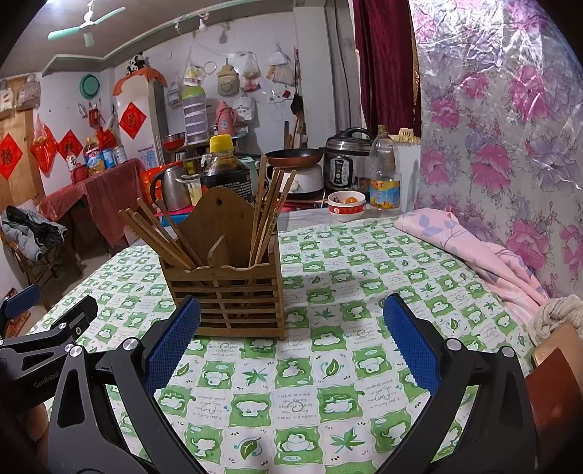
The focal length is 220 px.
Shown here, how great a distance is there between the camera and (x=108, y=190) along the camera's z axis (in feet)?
4.434

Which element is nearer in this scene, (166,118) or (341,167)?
(341,167)

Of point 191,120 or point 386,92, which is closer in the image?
point 386,92

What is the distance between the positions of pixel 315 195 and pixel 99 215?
1622mm

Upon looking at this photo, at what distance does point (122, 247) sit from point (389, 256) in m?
2.168

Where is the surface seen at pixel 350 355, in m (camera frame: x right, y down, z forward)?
(0.071, 0.150, 0.239)

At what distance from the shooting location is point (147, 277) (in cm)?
44.2

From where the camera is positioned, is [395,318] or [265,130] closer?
[395,318]

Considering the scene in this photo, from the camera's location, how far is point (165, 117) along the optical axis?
2102 millimetres

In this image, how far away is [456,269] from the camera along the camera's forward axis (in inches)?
14.12

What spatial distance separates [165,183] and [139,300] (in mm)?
791

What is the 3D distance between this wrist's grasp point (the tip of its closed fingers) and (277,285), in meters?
0.123

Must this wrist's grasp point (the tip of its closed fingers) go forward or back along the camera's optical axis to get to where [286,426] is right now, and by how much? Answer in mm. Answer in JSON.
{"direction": "forward", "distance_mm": 32}

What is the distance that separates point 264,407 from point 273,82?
2.554 meters

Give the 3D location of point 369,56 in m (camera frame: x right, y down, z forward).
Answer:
(0.364, -0.827, 0.764)

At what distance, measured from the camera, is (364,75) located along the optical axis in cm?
83.2

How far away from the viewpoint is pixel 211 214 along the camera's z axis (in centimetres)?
28.1

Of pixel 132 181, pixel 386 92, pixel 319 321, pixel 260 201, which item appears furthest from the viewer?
pixel 132 181

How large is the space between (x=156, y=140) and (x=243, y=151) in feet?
3.340

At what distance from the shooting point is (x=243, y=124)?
2131mm

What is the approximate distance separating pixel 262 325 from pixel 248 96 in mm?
2445

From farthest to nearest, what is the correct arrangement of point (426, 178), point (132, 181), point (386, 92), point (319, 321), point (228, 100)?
point (228, 100), point (132, 181), point (386, 92), point (426, 178), point (319, 321)

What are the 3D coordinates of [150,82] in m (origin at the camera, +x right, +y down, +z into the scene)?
(-1.547, -1.645, 1.662)

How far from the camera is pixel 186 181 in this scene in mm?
957

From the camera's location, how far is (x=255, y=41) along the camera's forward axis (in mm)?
1759

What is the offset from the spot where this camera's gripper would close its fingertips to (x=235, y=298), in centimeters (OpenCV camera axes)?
(-6.9, 4.2, 12.6)

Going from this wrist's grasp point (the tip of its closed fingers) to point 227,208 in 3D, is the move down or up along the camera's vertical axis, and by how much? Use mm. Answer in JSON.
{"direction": "up", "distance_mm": 68}
